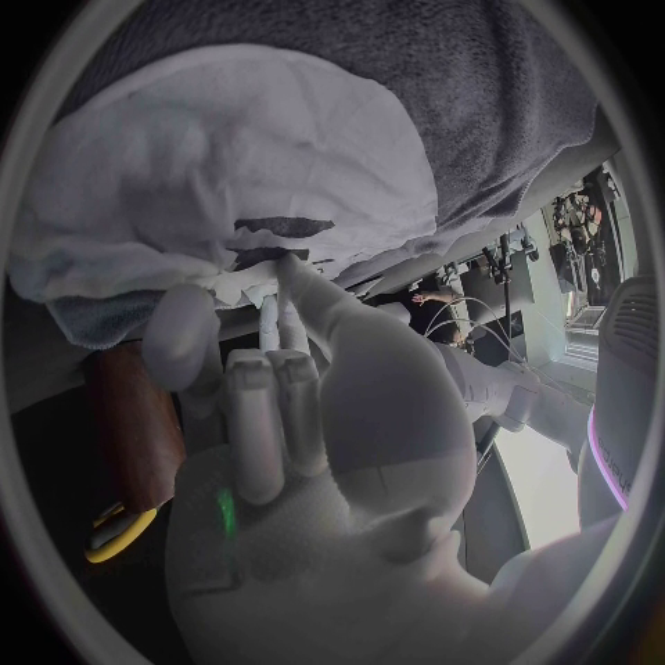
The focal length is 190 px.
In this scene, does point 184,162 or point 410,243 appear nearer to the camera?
point 184,162

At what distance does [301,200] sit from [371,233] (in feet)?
0.220

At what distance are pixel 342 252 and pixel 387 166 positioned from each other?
0.260 feet

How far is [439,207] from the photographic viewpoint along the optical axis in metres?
0.115

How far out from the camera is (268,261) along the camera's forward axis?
0.109 m

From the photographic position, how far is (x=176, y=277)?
0.067m

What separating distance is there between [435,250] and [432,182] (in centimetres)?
15.1

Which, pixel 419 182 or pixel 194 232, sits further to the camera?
pixel 419 182

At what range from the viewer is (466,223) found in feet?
0.503

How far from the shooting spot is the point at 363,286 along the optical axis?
1.183 feet

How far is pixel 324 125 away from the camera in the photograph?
0.039 m

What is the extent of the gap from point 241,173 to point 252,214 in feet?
0.063

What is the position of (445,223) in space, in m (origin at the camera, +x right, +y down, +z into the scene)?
(0.116, -0.085, 0.151)

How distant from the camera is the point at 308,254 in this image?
123 millimetres

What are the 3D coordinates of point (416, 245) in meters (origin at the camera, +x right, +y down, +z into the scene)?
(0.099, -0.076, 0.186)

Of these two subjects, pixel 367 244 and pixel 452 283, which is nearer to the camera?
pixel 367 244

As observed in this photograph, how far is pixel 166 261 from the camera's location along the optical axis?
5.5 cm
